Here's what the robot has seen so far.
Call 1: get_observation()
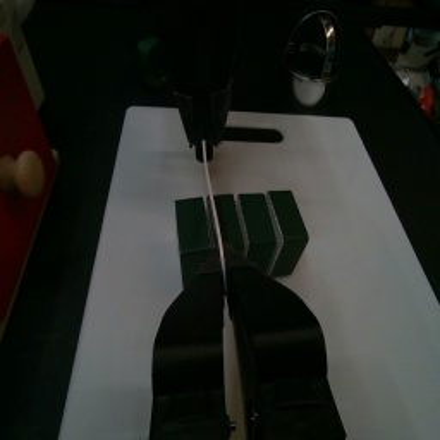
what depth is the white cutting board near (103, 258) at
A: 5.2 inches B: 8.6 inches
B

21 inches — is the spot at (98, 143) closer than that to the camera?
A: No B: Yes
B

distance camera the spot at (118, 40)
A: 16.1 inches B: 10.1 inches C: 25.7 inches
A

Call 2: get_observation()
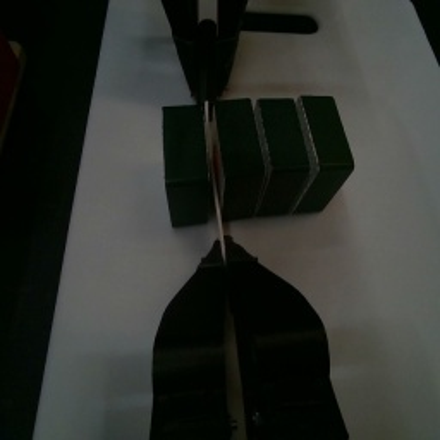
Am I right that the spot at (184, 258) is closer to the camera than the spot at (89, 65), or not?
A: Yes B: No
A

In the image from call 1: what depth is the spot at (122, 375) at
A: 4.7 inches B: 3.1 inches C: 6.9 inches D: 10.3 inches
C

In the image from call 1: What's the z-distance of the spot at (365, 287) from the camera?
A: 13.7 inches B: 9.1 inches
B

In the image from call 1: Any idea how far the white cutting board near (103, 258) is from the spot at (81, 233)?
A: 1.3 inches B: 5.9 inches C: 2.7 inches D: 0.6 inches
A

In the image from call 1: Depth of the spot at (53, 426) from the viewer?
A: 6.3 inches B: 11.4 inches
A

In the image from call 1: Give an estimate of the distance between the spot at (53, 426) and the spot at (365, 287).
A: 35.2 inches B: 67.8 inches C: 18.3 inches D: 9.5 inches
D

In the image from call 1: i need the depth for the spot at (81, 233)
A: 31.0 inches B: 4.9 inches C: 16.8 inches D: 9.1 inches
D

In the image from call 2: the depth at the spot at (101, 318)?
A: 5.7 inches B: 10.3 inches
A

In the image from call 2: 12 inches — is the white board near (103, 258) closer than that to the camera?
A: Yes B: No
A

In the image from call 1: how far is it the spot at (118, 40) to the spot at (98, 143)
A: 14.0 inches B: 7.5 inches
B

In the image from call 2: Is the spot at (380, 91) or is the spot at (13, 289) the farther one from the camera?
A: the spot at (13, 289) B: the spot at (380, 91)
B

